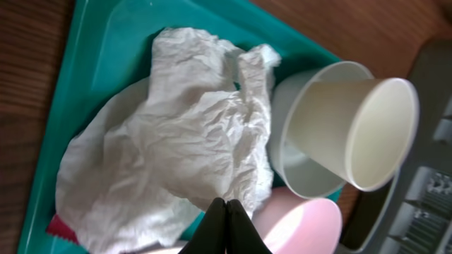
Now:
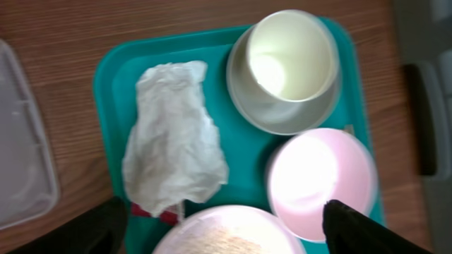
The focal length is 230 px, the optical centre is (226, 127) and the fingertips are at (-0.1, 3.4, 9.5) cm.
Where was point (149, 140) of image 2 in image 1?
[139, 138]
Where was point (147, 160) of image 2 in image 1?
[124, 167]
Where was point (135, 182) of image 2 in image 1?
[87, 193]
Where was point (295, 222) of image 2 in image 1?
out of view
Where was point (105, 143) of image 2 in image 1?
[58, 100]
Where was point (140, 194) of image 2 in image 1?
[87, 217]
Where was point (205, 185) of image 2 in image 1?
[182, 220]
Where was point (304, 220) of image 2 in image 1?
out of view
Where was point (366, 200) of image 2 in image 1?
out of view
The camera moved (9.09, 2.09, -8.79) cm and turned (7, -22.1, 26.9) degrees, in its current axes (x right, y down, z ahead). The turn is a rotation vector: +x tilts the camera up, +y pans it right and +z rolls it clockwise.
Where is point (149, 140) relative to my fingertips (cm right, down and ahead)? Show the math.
Same point in image 1: (139, 138)
Lens distortion: small
Without the rotation = (139, 138) rotated by (-7, 22.1, -26.9) degrees = (248, 181)
Shift in x = 248 - 149 = 99 px
Pixels from centre = 248 - 226 = 22 px
Depth = (focal length * move right - pixels from centre * move ahead) / shift = (230 * 9.09 - 22 * (-8.79)) / 99 = (2090.7 - (-193.38)) / 99 = 2284.08 / 99 = 23.1 cm
Right of the camera = (x - centre x) * depth / focal length = (149 - 226) * 23.1 / 230 = -7.7 cm
Down from the camera = (y - centre y) * depth / focal length = (140 - 127) * 23.1 / 230 = 1.3 cm
From the fingertips = (right, down, depth) - fingertips = (-7.7, 1.3, 23.1) - (-0.1, 3.4, 9.5) = (-7.6, -2.1, 13.6) cm
Would closing now pinch that exact spot? no
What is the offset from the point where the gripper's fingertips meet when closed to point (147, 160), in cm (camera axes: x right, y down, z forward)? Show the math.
Same point in image 1: (124, 167)
Lens distortion: small
Without the rotation = (124, 167) rotated by (-7, 22.1, -26.9) degrees = (248, 213)
Shift in x = 248 - 147 = 101 px
Pixels from centre = 248 - 226 = 22 px
Depth = (focal length * move right - pixels from centre * move ahead) / shift = (230 * 9.09 - 22 * (-8.79)) / 101 = (2090.7 - (-193.38)) / 101 = 2284.08 / 101 = 22.6 cm
Right of the camera = (x - centre x) * depth / focal length = (147 - 226) * 22.6 / 230 = -7.8 cm
Down from the camera = (y - centre y) * depth / focal length = (160 - 127) * 22.6 / 230 = 3.2 cm
From the fingertips = (right, down, depth) - fingertips = (-7.8, 3.2, 22.6) - (-0.1, 3.4, 9.5) = (-7.7, -0.2, 13.1) cm
Would closing now pinch that exact spot? no
